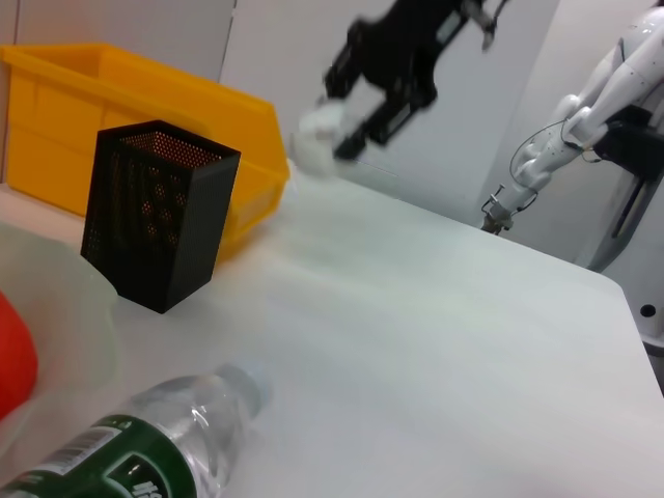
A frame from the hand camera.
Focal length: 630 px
<question>please estimate depth for the spot at pixel (471, 418)
I need it in cm. A rough figure will do.</question>
<answer>~43 cm</answer>
<question>please estimate depth for the spot at pixel (649, 465)
I need it in cm. A rough figure will do.</question>
<answer>~45 cm</answer>
<question>please estimate depth for the spot at pixel (135, 117)
I need it in cm. A rough figure will do.</question>
<answer>~49 cm</answer>
<question>please estimate depth for the spot at pixel (640, 214)
I need it in cm. A rough figure will do.</question>
<answer>~195 cm</answer>
<question>please estimate depth for the spot at pixel (423, 363)
I need it in cm. A rough figure will do.</question>
<answer>~48 cm</answer>
<question>please estimate depth for the spot at pixel (541, 230)
I need it in cm. A rough figure will do.</question>
<answer>~267 cm</answer>
